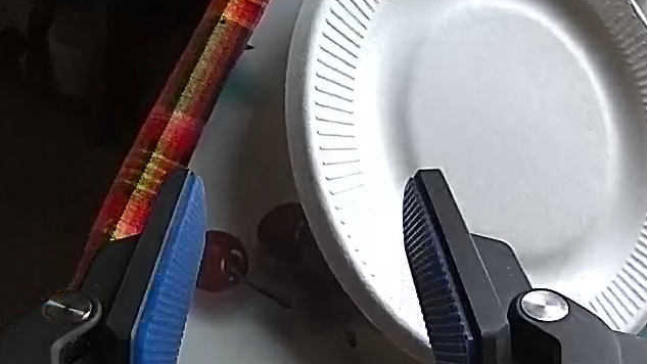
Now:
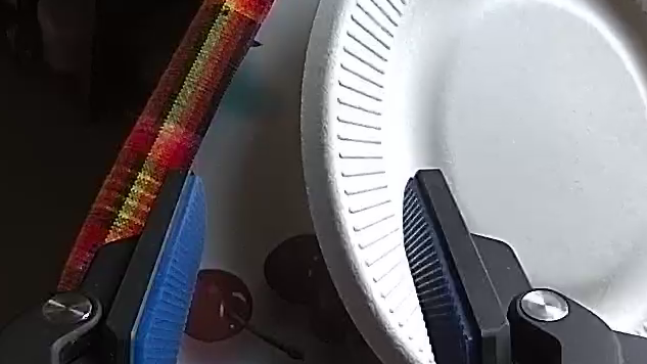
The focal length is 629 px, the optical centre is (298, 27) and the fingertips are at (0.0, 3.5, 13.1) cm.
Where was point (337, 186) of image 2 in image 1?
[318, 168]
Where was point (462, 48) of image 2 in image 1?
[427, 47]
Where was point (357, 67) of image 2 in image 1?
[332, 63]
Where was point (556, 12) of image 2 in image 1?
[514, 17]
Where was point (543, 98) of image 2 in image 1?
[501, 91]
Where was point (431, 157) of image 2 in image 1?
[401, 140]
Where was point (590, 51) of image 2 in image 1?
[546, 50]
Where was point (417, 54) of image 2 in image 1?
[386, 52]
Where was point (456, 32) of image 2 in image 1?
[421, 34]
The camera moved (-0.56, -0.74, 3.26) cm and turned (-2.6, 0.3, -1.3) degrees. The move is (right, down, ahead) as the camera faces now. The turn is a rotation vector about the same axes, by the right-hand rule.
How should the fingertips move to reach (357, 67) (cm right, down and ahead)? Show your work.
Same point in image 1: (332, 63)
Lens distortion: small
With the camera's turn undone = (332, 63) rotated by (2.6, -0.3, 1.3) degrees = (328, 35)
Disparity in y = 35 - 67 = -32 px
Pixels from centre = 35 - 27 = 8 px
Depth = (focal length · move down - pixels from centre · move ahead) / disparity = (629 · (-0.74) - 8 · 3.26) / (-32) = (-465.46 - 26.08) / (-32) = -491.54 / (-32) = 15.4 cm
Right of the camera = (x - centre x) · depth / focal length = (357 - 298) · 15.4 / 629 = 1.4 cm
Down from the camera = (y - centre y) · depth / focal length = (67 - 27) · 15.4 / 629 = 1.0 cm
Offset = (right, down, depth) - fingertips = (1.4, 1.0, 15.4) - (0.0, 3.5, 13.1) = (1.4, -2.5, 2.3) cm
Between the fingers? no
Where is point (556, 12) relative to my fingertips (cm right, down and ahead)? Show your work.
Same point in image 1: (514, 17)
Lens distortion: too large to triangulate
Estimated depth ≈ 19.6 cm
Right of the camera ≈ 8.6 cm
Down from the camera ≈ -0.5 cm
Offset = (right, down, depth) - fingertips = (8.6, -0.5, 19.6) - (0.0, 3.5, 13.1) = (8.6, -4.0, 6.5) cm
Between the fingers? no
